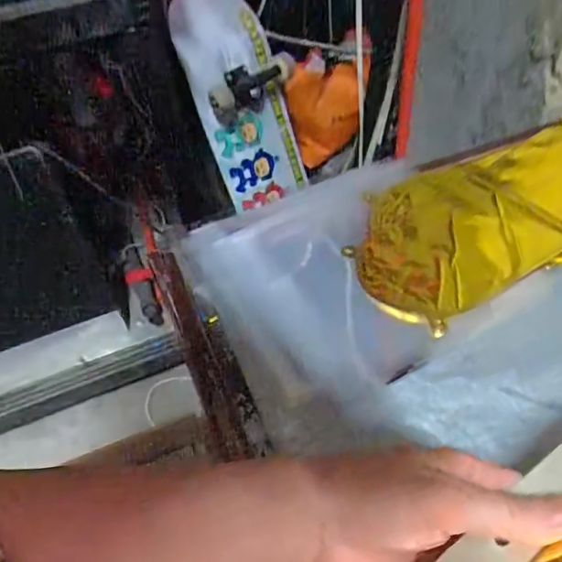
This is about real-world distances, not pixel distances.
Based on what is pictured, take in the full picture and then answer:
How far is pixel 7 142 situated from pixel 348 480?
851 mm

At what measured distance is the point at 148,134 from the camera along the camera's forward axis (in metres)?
0.961

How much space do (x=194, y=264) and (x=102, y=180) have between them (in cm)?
68.3

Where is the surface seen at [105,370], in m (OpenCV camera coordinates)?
(-0.395, 0.201, 1.190)

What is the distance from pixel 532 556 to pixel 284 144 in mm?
1077

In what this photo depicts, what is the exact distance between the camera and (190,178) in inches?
44.90

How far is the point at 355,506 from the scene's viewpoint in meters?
0.261

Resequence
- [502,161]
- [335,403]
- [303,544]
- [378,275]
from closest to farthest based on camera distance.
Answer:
[303,544] < [335,403] < [378,275] < [502,161]

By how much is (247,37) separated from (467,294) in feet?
2.939

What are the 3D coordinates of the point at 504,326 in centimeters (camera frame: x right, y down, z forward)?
(17.9, 3.6, 42.3)

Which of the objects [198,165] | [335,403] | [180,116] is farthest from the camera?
[198,165]

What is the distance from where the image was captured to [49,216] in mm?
1076

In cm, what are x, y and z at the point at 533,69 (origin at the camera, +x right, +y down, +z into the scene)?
(29.2, -24.5, 61.2)

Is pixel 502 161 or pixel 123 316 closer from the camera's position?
pixel 502 161

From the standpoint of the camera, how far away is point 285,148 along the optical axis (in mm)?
1226

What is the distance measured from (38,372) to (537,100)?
3.571 feet

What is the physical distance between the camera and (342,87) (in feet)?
4.987

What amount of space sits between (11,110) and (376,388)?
73.2 centimetres

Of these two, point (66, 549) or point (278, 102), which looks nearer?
point (66, 549)

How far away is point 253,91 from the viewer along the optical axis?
107.4cm

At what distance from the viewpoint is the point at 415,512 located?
0.834 ft

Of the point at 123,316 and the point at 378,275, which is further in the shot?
the point at 123,316

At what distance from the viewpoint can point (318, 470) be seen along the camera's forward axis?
0.277 metres
